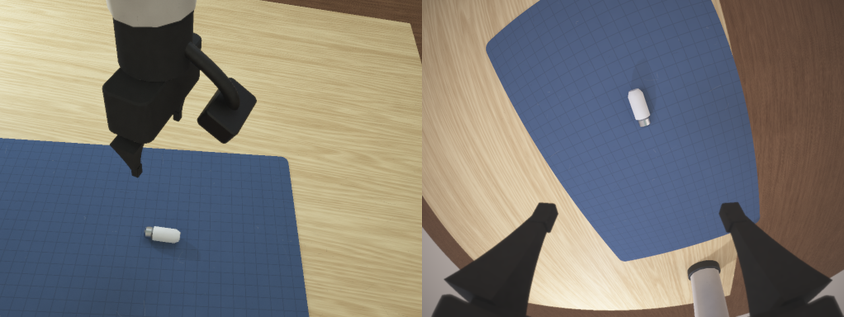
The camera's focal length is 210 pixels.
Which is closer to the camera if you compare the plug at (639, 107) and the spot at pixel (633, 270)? Should be the plug at (639, 107).
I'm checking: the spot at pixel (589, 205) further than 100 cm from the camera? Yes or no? no
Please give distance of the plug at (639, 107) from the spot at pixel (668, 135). Close to 6.8 cm.
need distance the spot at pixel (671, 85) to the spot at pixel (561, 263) It's about 52.3 cm.
